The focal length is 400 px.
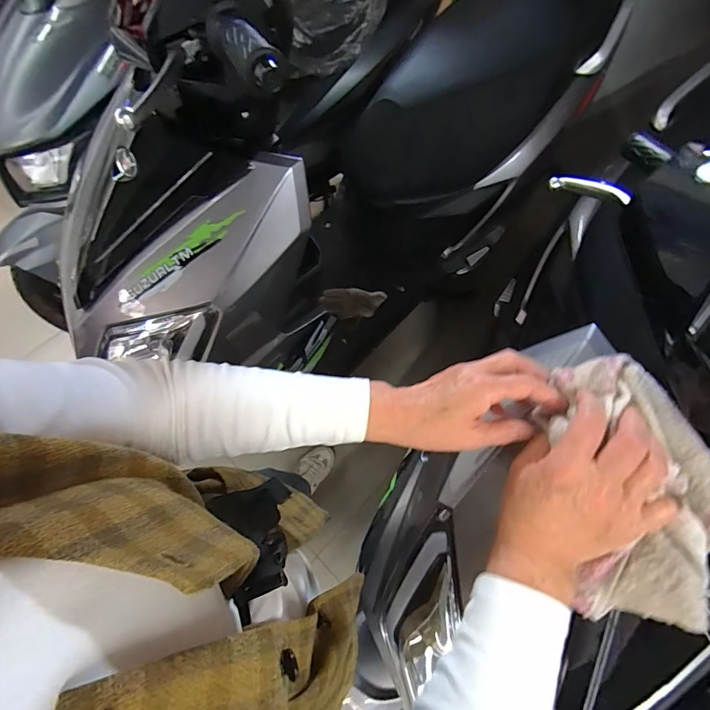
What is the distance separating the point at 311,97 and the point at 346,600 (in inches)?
50.66

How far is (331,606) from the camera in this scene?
1.256 feet

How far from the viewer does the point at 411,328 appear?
147.9 centimetres

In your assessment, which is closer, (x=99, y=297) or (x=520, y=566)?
(x=520, y=566)

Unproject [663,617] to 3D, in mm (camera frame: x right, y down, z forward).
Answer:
(217, 184, 282)

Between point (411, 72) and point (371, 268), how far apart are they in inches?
19.19

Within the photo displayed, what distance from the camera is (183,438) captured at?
330mm

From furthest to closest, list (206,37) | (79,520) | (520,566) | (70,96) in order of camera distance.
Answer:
(70,96) → (206,37) → (520,566) → (79,520)

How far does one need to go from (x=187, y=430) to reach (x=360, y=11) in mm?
1247

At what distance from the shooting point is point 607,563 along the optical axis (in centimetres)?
30.3

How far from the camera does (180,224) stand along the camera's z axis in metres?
0.55

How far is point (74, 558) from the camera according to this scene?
17.0 cm

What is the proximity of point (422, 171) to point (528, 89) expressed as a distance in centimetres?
30.2

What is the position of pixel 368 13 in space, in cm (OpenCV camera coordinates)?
(3.6, -92.4, 108.6)

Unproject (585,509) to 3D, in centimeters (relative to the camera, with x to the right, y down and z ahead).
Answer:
(16.4, 11.0, 28.6)

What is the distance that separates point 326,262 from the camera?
1.23m

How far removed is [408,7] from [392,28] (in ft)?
0.38

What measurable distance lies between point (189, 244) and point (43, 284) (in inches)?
36.35

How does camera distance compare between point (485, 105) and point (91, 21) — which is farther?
point (485, 105)

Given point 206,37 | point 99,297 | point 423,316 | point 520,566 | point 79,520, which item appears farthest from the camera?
point 423,316

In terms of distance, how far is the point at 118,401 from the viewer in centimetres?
28.1

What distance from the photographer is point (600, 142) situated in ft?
5.06

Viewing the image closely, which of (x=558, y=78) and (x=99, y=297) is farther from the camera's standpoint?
(x=558, y=78)
